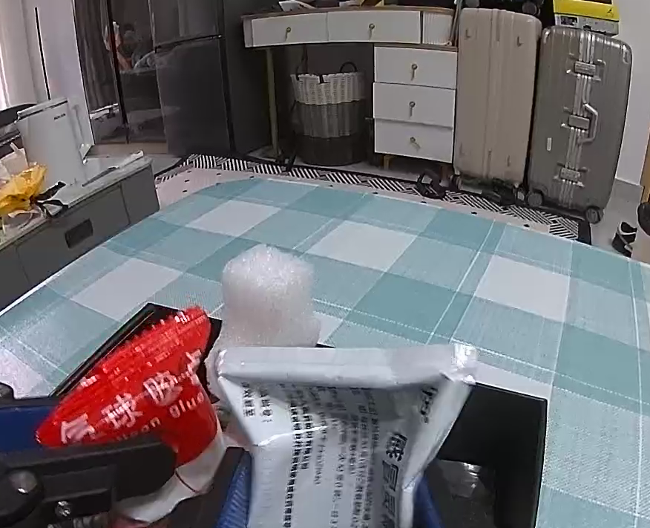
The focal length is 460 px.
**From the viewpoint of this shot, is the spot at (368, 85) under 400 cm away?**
yes

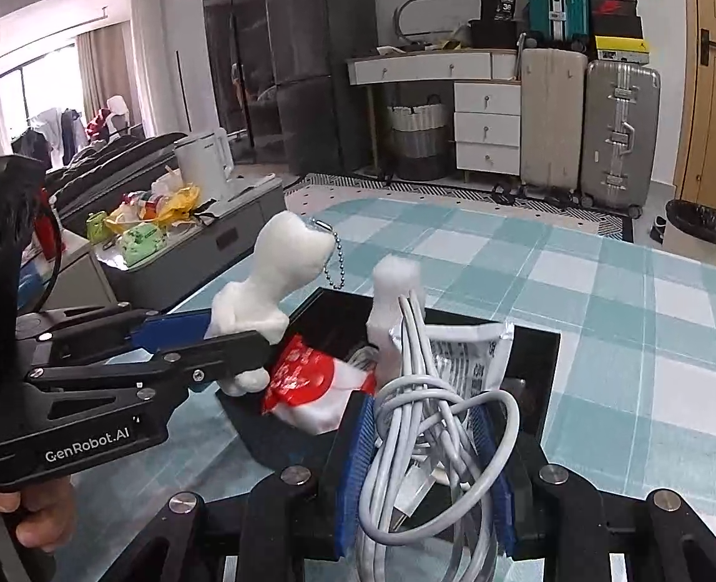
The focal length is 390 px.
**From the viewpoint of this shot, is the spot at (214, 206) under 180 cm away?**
yes

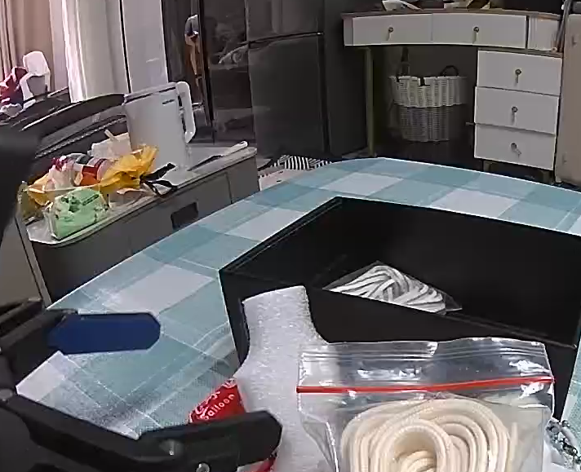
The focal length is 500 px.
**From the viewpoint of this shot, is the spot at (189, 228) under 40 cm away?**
no

